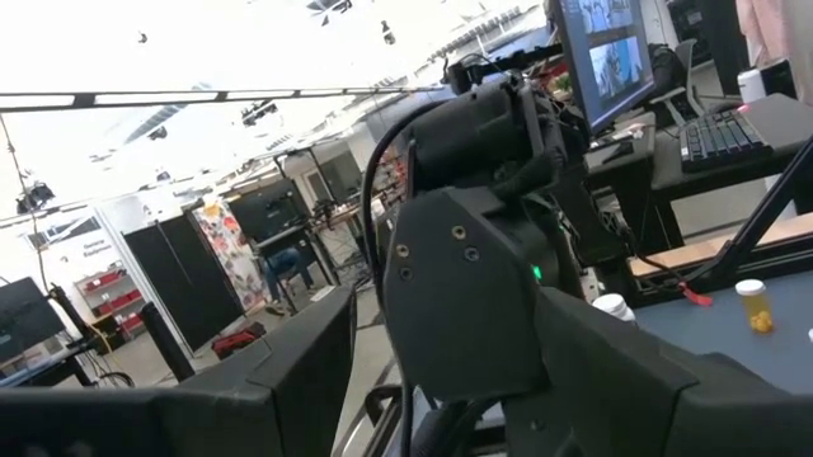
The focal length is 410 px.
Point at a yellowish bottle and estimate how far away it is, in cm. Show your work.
Location: (750, 287)
Endpoints: (747, 280), (768, 332)
Apparent span = √((768 - 747)² + (332 - 280)²) = 56 px
True span ≈ 6.5 cm
Distance from the camera = focal length × true span / apparent span = 410 × 6.5 / 56 = 47.6 cm
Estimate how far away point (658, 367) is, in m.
0.064
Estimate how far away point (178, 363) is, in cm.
324.4
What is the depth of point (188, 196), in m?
4.518
